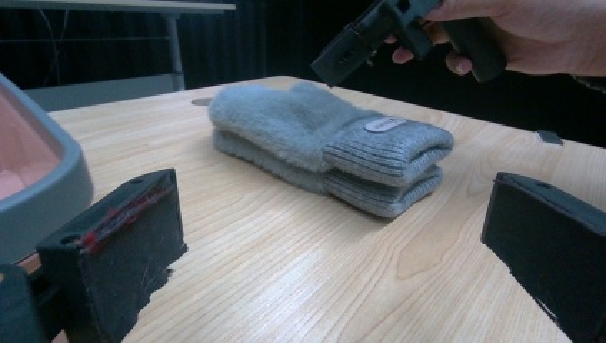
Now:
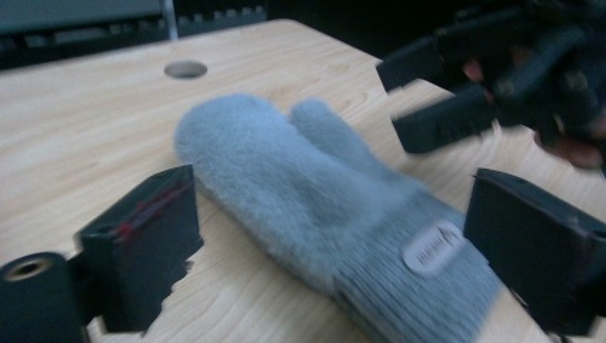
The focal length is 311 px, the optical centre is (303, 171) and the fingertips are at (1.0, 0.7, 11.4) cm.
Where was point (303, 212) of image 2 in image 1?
[300, 127]
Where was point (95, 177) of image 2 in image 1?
[147, 150]
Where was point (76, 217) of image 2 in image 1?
[135, 167]
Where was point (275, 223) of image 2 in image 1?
[282, 133]
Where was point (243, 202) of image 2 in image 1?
[259, 126]
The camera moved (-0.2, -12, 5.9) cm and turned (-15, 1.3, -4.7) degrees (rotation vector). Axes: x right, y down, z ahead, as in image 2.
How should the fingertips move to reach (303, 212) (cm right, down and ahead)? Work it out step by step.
Same point in image 1: (300, 127)
Lens distortion: small
Without the rotation = (300, 127) rotated by (15, -1.3, 4.7) degrees = (300, 38)
Shift in y = 38 - 212 = -174 px
Pixels from centre = 38 - 171 = -133 px
Depth = (focal length × move down - pixels from centre × move ahead) / shift = (311 × (-12) - (-133) × 5.9) / (-174) = (-3732 - (-784.7)) / (-174) = -2947.3 / (-174) = 16.9 cm
Right of the camera = (x - centre x) × depth / focal length = (303 - 303) × 16.9 / 311 = 0.0 cm
Down from the camera = (y - centre y) × depth / focal length = (212 - 171) × 16.9 / 311 = 2.2 cm
From the fingertips = (right, down, depth) - fingertips = (0.0, 2.2, 16.9) - (1.0, 0.7, 11.4) = (-1.0, 1.5, 5.5) cm
Would the fingertips close on that exact spot? no
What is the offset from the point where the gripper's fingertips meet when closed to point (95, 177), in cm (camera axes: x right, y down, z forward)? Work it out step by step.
Same point in image 1: (147, 150)
Lens distortion: small
Without the rotation = (147, 150) rotated by (15, -1.3, 4.7) degrees = (134, 50)
Shift in y = 50 - 177 = -127 px
Pixels from centre = 50 - 171 = -121 px
Depth = (focal length × move down - pixels from centre × move ahead) / shift = (311 × (-12) - (-121) × 5.9) / (-127) = (-3732 - (-713.9)) / (-127) = -3018.1 / (-127) = 23.8 cm
Right of the camera ≈ -16.1 cm
Down from the camera ≈ 0.5 cm
From the fingertips = (right, down, depth) - fingertips = (-16.1, 0.5, 23.8) - (1.0, 0.7, 11.4) = (-17.1, -0.2, 12.4) cm
Would the fingertips close on that exact spot? no
